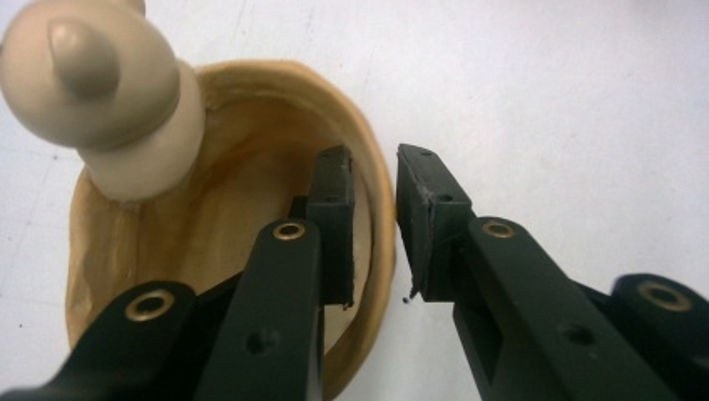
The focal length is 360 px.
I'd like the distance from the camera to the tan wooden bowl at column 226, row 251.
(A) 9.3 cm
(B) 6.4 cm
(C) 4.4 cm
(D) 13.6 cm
D
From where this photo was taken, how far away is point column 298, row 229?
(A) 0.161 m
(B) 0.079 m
B
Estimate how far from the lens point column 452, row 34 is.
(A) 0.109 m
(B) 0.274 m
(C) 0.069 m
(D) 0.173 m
D
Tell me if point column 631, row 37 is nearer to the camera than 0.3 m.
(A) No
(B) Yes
B
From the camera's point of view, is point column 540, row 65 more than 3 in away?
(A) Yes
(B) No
A
